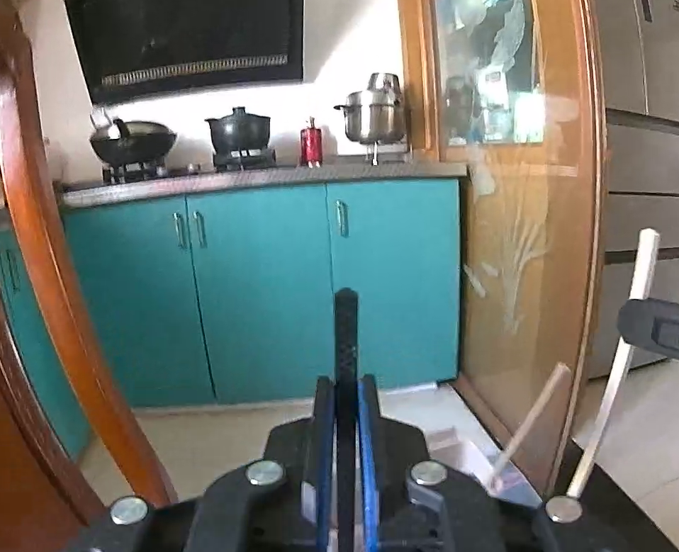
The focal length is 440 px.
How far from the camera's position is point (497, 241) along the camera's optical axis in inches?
45.85

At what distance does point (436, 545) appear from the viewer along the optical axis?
0.063 m

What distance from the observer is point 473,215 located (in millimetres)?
1303

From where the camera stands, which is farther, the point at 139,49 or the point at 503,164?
the point at 139,49

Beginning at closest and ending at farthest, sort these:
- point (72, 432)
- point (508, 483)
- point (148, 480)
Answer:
point (148, 480) → point (508, 483) → point (72, 432)

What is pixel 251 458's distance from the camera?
1154mm

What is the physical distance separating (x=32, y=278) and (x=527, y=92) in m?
1.033

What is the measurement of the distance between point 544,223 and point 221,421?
1.116 metres

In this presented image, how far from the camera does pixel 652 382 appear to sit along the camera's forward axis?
130.7 centimetres

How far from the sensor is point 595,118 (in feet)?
2.210

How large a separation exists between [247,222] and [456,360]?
84.7 cm

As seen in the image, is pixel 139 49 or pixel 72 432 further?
pixel 139 49

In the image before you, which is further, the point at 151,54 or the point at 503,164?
the point at 151,54

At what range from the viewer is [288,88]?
1.616 metres

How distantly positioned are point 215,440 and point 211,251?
57.2cm

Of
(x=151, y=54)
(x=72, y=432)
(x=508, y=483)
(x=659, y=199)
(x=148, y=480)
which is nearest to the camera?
(x=148, y=480)

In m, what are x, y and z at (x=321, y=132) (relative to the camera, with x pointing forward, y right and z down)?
(1.640, -0.071, -0.558)

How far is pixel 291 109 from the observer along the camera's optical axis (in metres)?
1.636

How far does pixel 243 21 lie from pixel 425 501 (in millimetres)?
1653

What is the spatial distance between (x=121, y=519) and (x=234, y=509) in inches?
0.84

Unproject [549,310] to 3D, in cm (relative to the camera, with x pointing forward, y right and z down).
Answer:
(91.2, 47.9, 7.9)

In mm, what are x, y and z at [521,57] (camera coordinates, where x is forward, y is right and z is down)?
(903, 442, -533)

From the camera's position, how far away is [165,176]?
4.091 ft
